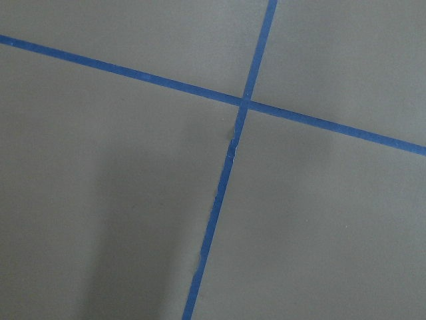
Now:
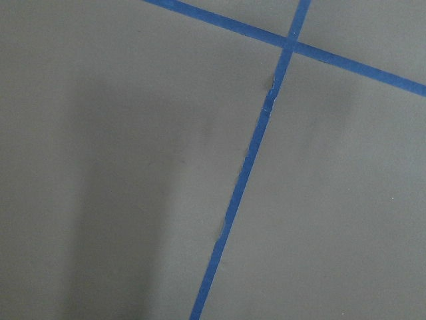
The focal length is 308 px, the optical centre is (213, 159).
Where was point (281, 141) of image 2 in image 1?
[244, 182]
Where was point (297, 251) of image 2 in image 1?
[267, 280]
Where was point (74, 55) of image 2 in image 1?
[70, 120]
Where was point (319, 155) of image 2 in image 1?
[278, 191]
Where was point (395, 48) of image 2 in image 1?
[330, 101]
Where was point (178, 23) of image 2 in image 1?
[154, 91]
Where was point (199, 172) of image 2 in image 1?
[176, 212]
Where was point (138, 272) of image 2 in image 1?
[123, 308]
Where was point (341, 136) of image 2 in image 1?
[295, 175]
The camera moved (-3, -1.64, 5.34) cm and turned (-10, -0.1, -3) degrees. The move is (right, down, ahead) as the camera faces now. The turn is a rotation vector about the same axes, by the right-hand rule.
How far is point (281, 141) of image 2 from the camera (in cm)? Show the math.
In image 1: (244, 182)
Lens distortion: small
With the camera's turn undone = (244, 182) rotated by (10, 0.1, 3) degrees = (245, 130)
Parallax in x = 245 - 281 = -36 px
Pixels from centre = 245 - 213 = 32 px
Depth = (focal length * move right - pixels from centre * move ahead) / parallax = (308 * (-3) - 32 * 5.34) / (-36) = (-924 - 170.88) / (-36) = -1094.88 / (-36) = 30.4 cm
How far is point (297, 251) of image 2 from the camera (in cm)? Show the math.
In image 1: (267, 280)
Lens distortion: small
With the camera's turn undone = (267, 280) rotated by (10, 0.1, 3) degrees = (260, 224)
Parallax in x = 260 - 297 = -37 px
Pixels from centre = 260 - 213 = 47 px
Depth = (focal length * move right - pixels from centre * move ahead) / parallax = (308 * (-3) - 47 * 5.34) / (-37) = (-924 - 250.98) / (-37) = -1174.98 / (-37) = 31.8 cm
